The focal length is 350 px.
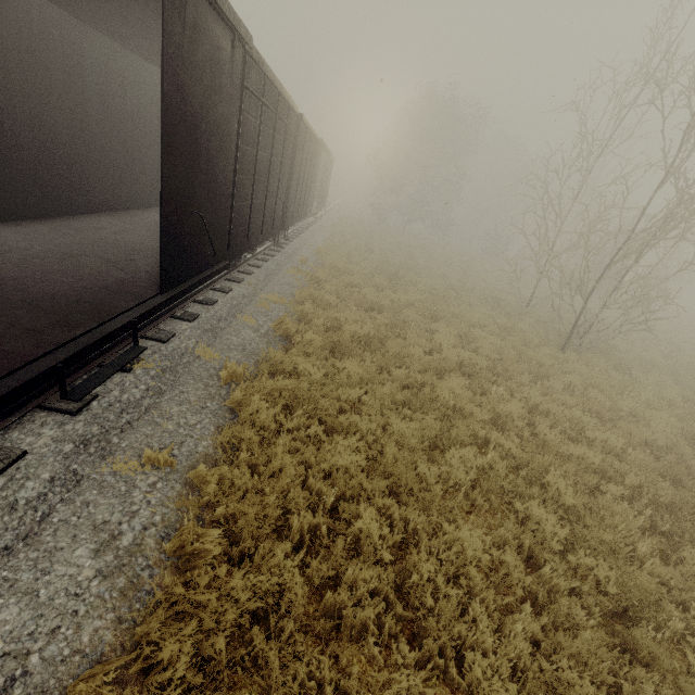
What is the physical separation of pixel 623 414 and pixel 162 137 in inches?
438

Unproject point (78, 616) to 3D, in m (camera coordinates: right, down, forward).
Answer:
(-1.98, 1.98, 2.56)

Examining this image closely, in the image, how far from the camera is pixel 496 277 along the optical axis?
23.3 meters

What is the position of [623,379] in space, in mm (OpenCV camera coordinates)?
(8127, 942, 10219)

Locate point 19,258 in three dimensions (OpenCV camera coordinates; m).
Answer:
(-4.31, -1.16, 4.56)

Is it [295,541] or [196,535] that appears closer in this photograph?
[196,535]

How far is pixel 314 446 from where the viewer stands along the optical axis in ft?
16.9

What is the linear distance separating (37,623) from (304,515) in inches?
88.6

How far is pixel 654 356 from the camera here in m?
13.6

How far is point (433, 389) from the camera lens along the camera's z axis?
24.3ft

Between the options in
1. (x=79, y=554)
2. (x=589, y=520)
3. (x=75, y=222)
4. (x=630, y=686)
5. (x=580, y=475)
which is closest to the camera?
(x=79, y=554)

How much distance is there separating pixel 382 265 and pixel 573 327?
9.15 m

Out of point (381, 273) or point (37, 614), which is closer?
point (37, 614)

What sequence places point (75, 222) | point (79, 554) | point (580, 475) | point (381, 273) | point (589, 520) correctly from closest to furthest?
point (79, 554), point (589, 520), point (580, 475), point (75, 222), point (381, 273)

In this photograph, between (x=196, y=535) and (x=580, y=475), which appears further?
(x=580, y=475)

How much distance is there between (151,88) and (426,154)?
3015 centimetres

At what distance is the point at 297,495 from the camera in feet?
13.5

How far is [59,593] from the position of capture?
2.65 m

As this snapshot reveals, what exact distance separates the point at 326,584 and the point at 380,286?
11.9 metres

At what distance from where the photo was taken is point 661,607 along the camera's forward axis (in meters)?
3.89

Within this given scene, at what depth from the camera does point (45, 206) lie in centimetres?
646

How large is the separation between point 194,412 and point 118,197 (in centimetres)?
674

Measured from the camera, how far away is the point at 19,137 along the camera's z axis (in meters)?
5.69
